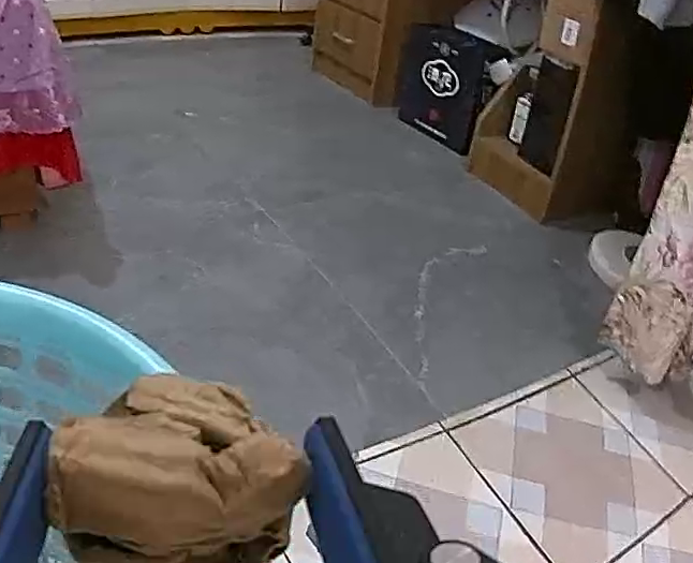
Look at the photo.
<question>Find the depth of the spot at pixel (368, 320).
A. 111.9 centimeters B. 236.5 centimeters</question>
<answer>A.</answer>
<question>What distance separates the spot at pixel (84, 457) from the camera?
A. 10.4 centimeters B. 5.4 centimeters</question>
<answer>A.</answer>
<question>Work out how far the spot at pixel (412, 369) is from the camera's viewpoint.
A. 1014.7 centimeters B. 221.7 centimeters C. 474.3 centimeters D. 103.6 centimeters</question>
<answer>D.</answer>
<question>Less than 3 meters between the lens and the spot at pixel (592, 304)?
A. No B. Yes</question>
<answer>B.</answer>
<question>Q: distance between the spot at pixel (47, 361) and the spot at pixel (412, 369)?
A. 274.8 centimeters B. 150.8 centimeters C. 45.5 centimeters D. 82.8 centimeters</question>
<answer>D.</answer>
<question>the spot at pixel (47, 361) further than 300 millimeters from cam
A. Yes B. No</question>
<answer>B.</answer>
